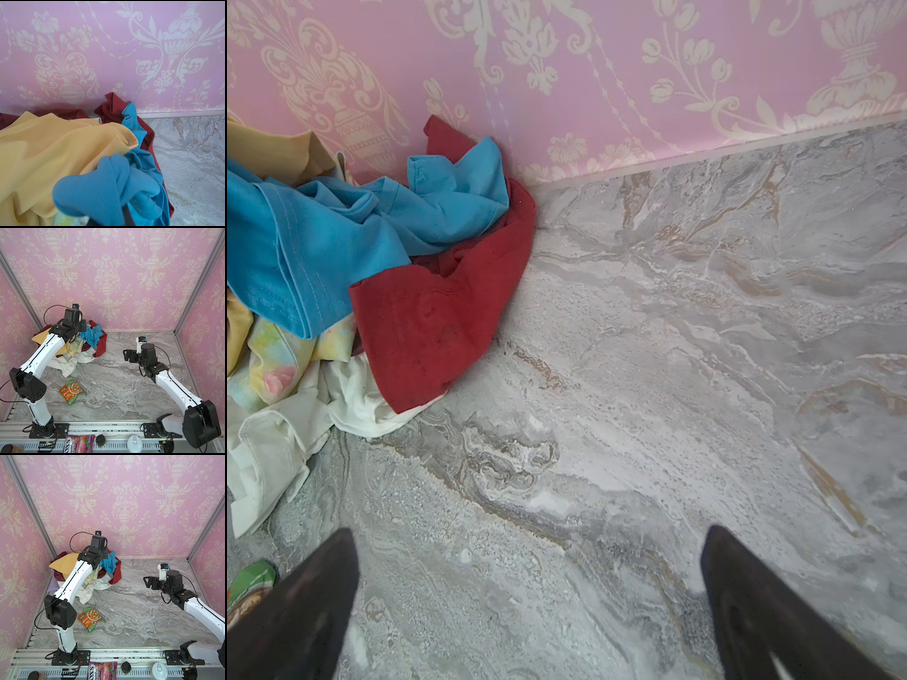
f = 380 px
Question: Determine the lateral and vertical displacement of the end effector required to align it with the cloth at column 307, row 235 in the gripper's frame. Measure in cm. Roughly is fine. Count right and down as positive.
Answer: -15, -2

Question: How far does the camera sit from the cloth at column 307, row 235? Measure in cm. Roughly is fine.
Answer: 28

